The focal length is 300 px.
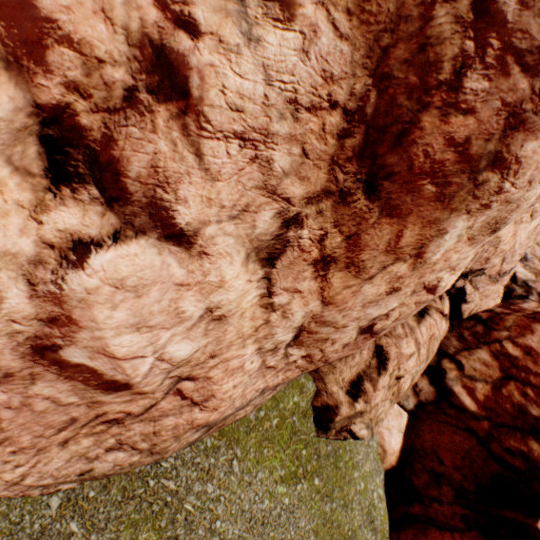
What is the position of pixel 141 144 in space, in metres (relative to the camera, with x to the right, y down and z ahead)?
(-0.70, -0.68, 1.67)

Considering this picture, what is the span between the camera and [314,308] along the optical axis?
99.6 inches

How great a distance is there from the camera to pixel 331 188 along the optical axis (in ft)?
6.22

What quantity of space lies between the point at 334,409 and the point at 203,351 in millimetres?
2155

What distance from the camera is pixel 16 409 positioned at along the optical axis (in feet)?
7.37

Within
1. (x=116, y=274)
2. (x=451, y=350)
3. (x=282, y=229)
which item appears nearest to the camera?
(x=116, y=274)

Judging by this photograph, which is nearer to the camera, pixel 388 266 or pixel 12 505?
pixel 388 266

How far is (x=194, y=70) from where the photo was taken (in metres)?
1.52

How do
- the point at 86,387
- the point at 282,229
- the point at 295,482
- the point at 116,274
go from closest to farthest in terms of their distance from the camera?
1. the point at 116,274
2. the point at 282,229
3. the point at 86,387
4. the point at 295,482

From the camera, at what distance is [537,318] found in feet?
17.3

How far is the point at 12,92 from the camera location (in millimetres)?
1542

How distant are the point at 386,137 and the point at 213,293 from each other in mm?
1444

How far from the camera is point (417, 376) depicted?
4967 mm

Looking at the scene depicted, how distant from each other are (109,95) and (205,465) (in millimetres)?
3411

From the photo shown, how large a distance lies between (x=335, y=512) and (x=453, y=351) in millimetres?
3233

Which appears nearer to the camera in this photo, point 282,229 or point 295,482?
point 282,229

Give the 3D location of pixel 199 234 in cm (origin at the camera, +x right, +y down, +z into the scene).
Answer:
(-43, -22, 186)

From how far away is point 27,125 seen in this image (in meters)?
1.60

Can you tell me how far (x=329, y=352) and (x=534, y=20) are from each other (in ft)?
9.25

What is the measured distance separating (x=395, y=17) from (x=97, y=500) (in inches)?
174

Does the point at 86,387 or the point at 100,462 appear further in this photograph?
the point at 100,462

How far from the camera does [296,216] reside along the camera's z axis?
195 cm

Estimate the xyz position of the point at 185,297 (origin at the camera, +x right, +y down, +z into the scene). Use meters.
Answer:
(-0.54, 0.17, 1.99)
